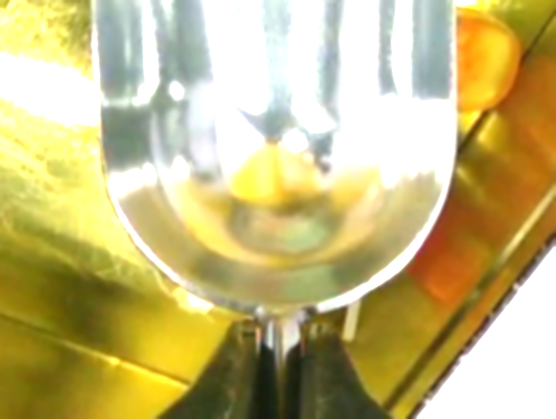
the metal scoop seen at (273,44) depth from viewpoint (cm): 12.7
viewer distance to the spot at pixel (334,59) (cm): 12.7
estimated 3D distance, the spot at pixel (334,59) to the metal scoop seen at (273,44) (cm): 1.0
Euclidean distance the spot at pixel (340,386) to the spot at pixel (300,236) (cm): 3.0
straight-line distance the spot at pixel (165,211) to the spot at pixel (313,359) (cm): 3.3
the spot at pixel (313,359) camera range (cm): 11.9
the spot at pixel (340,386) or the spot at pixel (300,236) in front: spot at pixel (340,386)
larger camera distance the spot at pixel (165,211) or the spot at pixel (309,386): spot at pixel (165,211)
